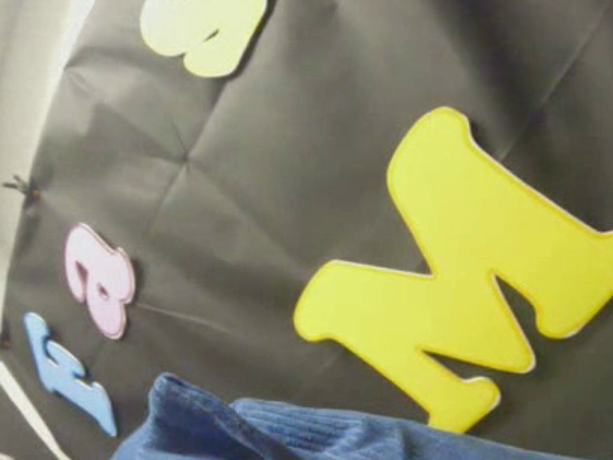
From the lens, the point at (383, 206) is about 542 mm away.
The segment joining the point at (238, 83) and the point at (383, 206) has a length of 276 mm.
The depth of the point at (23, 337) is 955 mm.
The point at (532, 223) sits 462 mm from the camera.
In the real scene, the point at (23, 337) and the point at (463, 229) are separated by 987 mm, point to point.
